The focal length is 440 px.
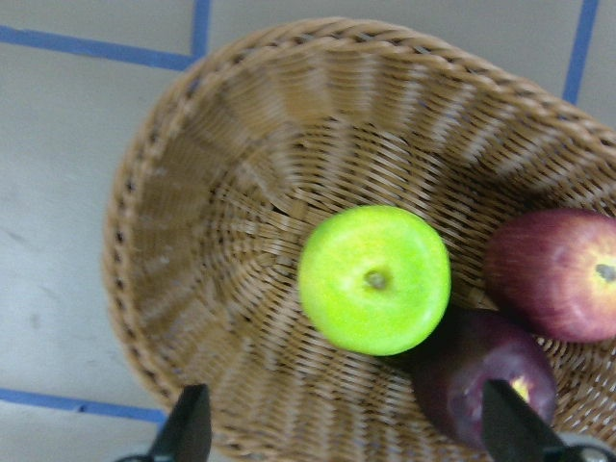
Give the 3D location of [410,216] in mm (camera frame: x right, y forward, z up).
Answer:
(52, 238, 6)

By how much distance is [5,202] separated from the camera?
285mm

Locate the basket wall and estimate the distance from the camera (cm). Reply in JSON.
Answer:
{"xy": [192, 193], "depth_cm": 26.0}

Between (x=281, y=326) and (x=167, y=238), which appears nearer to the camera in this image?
(x=167, y=238)

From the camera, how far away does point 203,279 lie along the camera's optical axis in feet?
0.918

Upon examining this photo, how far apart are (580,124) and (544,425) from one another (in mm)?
171

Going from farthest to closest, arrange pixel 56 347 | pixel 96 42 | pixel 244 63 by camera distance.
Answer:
pixel 56 347
pixel 96 42
pixel 244 63

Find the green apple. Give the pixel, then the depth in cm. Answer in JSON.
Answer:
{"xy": [374, 279], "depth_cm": 22.4}

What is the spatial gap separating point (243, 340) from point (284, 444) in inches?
2.63

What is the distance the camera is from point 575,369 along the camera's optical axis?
30.1 cm

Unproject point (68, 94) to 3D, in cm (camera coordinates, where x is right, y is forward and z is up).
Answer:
(-15.2, 27.4, 8.2)

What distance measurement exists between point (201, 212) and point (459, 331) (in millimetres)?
164

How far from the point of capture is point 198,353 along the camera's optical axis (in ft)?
0.858

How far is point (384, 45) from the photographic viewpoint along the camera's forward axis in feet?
0.708

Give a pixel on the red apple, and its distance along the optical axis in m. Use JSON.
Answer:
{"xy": [558, 276], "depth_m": 0.220}

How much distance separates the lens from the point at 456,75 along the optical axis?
0.728 ft

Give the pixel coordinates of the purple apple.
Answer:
(482, 381)

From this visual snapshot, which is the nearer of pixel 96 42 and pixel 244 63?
pixel 244 63

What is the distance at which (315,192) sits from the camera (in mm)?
280

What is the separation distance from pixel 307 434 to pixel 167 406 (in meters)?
0.088

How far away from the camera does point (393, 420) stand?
0.296 m
